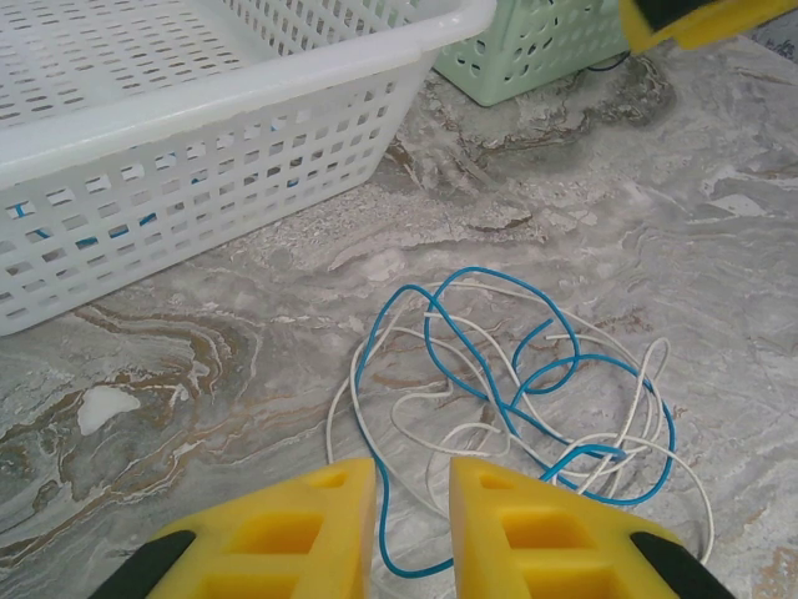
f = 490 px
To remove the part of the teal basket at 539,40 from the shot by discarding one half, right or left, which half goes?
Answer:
right
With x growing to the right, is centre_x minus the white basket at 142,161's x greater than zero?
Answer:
yes
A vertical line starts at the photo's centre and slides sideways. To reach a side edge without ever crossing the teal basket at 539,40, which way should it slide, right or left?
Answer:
left
